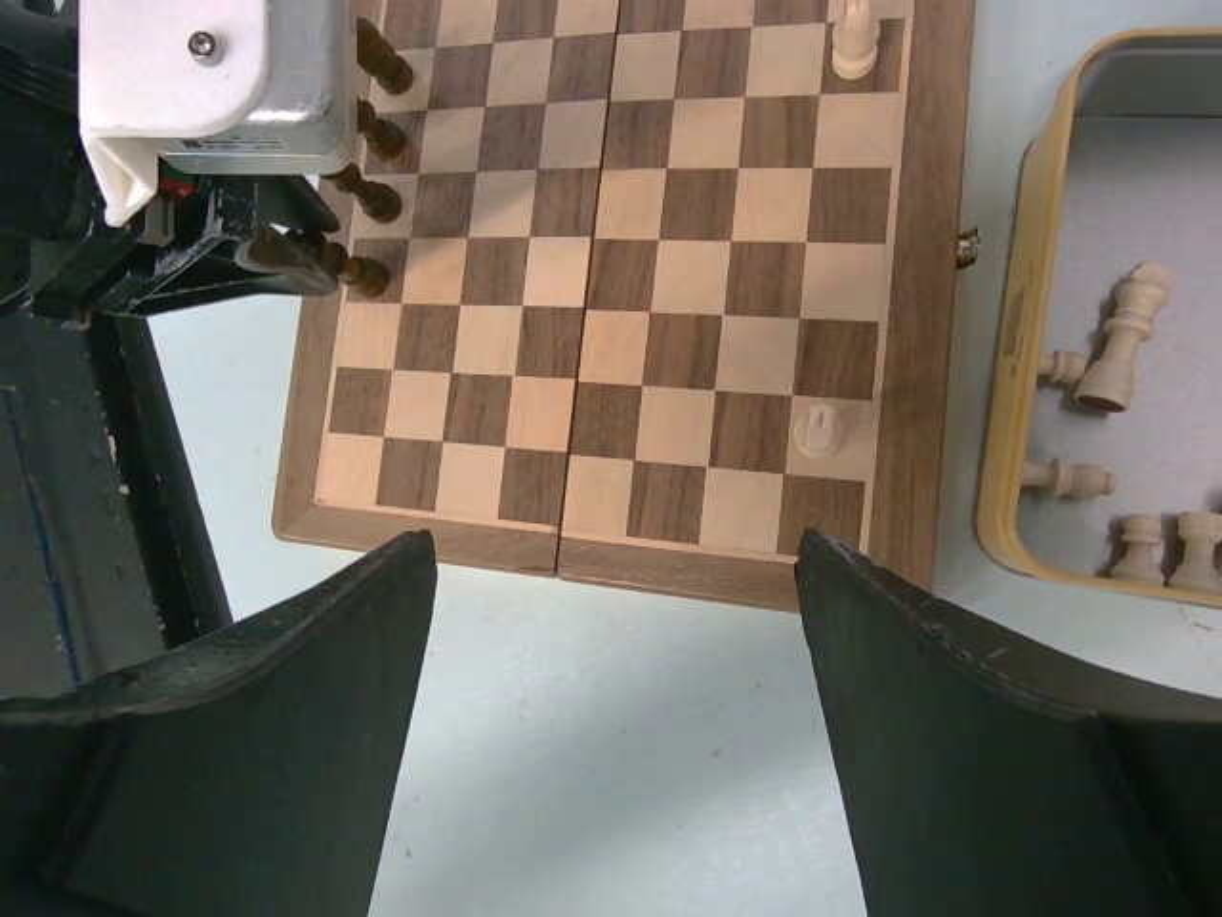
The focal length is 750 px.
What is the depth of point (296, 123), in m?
0.161
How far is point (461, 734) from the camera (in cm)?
33.6
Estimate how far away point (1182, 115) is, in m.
0.278
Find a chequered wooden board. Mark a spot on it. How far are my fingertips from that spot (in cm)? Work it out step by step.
Where the fingertips would meet: pixel (613, 547), depth ~ 14.9 cm
Chequered wooden board: pixel (638, 249), depth ~ 30.8 cm
Forward = object depth - fingertip depth = 30.8 - 14.9 = 15.9 cm
Right of the fingertips ~ 0.9 cm
Down from the fingertips ~ -10.5 cm
Total distance = sqrt(forward**2 + right**2 + down**2) = sqrt(15.9**2 + 0.9**2 + (-10.5)**2) = 19.1 cm
